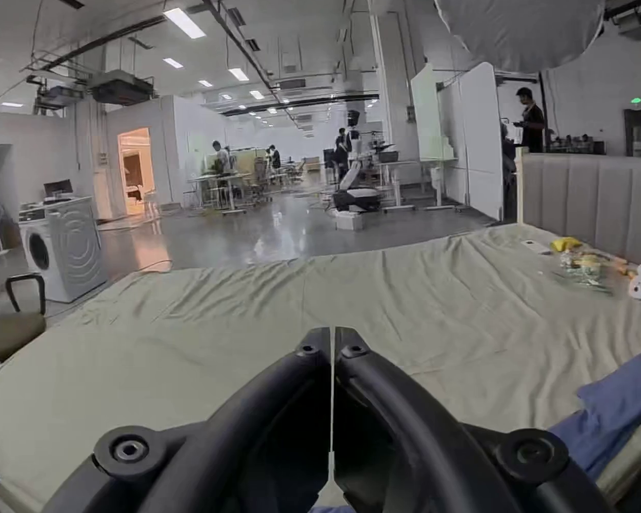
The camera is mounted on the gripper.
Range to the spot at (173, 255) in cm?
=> 334 cm
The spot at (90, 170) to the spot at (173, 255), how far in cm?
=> 487 cm
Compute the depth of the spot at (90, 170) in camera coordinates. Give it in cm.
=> 556 cm
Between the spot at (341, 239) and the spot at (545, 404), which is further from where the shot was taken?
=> the spot at (341, 239)
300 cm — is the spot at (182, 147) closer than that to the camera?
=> nope
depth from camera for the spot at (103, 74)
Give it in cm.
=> 446 cm
